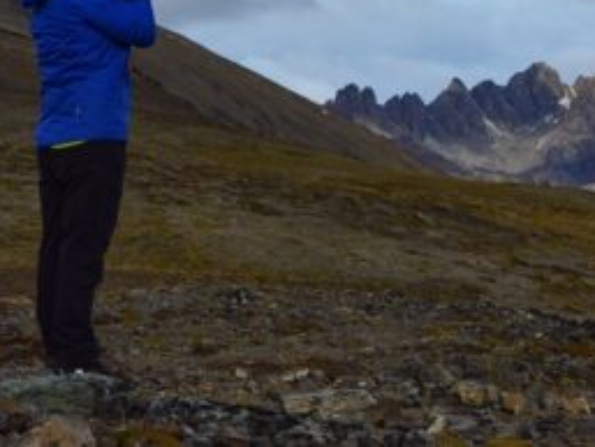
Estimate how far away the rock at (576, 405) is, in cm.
1645.3
